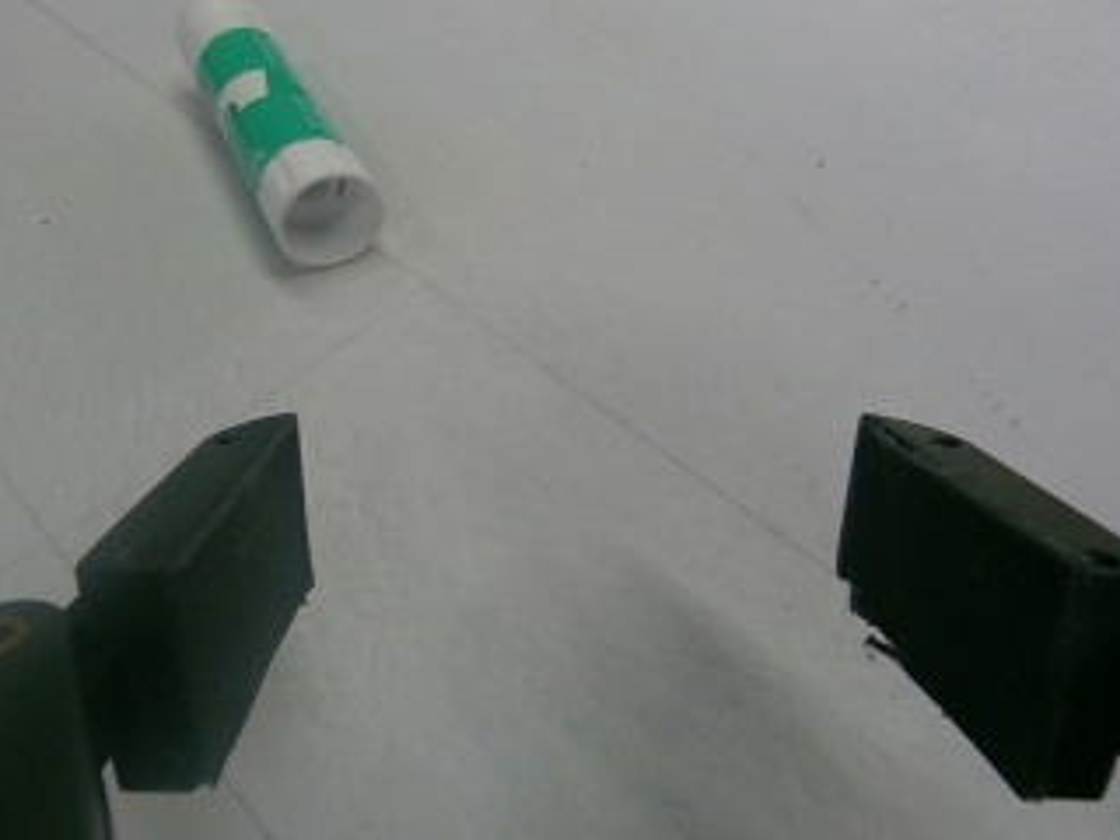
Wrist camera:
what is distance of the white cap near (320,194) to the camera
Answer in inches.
6.4
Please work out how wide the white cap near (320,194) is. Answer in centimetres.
2.3
